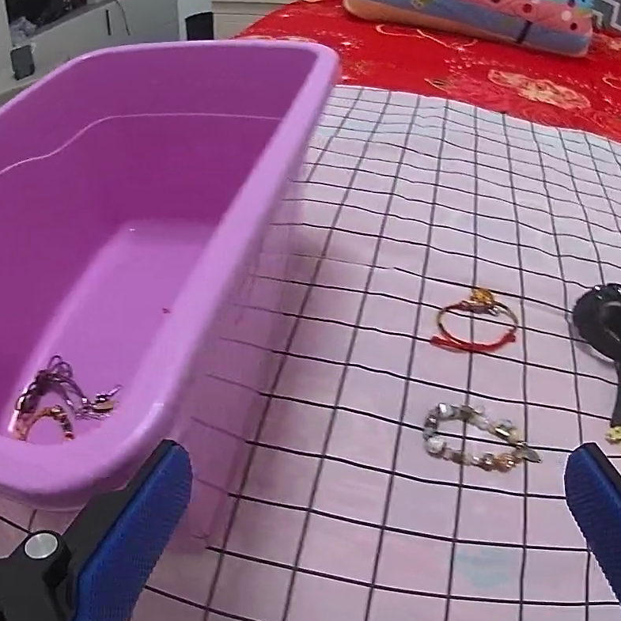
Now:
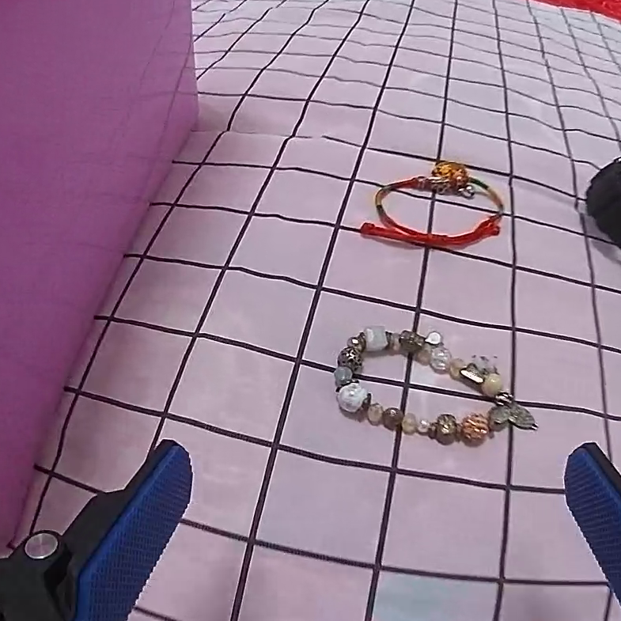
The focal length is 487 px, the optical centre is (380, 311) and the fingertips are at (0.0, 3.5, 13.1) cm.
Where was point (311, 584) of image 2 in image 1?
[417, 551]
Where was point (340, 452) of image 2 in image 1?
[430, 476]
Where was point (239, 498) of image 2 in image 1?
[372, 503]
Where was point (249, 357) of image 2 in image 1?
[371, 421]
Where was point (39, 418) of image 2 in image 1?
[230, 461]
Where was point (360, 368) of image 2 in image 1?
[437, 428]
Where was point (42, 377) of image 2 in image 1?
[229, 433]
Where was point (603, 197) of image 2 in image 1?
[584, 314]
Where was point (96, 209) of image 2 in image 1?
[246, 316]
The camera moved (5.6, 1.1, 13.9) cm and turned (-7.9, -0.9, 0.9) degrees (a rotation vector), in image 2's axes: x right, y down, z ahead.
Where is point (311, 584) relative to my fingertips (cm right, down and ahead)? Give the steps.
Match in image 1: (417, 551)
Lens distortion: too large to triangulate
Depth ≈ 15.4 cm
Right of the camera ≈ -2.5 cm
Down from the camera ≈ 9.8 cm
Offset = (right, down, depth) − fingertips = (-2.5, 9.8, 15.4) − (0.0, 3.5, 13.1) = (-2.5, 6.3, 2.3) cm
Between the fingers? no
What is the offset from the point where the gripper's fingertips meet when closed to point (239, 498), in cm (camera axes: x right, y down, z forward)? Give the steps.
Match in image 1: (372, 503)
Lens distortion: too large to triangulate
Depth ≈ 16.8 cm
Right of the camera ≈ -5.3 cm
Down from the camera ≈ 7.0 cm
Offset = (right, down, depth) − fingertips = (-5.3, 7.0, 16.8) − (0.0, 3.5, 13.1) = (-5.3, 3.5, 3.7) cm
Between the fingers? no
